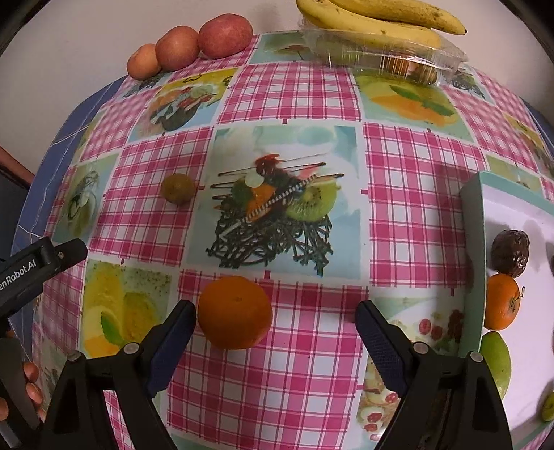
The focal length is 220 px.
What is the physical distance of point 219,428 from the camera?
9.7 centimetres

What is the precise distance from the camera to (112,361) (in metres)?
0.052

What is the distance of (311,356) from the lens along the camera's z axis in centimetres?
11.1

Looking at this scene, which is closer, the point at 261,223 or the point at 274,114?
the point at 261,223

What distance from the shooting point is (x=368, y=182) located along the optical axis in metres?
0.142

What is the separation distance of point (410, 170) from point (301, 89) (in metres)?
0.122

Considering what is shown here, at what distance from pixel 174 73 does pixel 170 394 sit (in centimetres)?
40.2

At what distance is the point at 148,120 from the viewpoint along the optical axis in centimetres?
21.0

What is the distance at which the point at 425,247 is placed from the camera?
12.1 centimetres

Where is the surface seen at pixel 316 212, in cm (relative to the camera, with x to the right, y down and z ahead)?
(2.5, -0.8, 14.2)

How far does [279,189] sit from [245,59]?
223mm

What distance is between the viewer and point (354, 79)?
0.185 meters

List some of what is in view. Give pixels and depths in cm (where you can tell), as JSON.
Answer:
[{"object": "white tray", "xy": [472, 225]}, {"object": "orange", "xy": [235, 312], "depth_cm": 9.6}, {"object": "small olive-brown fruit", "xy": [178, 188], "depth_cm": 14.9}, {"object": "clear plastic box", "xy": [390, 57]}]

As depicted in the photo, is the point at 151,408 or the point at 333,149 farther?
the point at 333,149

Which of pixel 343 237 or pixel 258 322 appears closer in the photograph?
pixel 258 322

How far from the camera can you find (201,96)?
206mm

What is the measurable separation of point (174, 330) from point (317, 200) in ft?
0.372

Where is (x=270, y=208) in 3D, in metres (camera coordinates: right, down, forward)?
(-0.004, -0.011, 0.147)
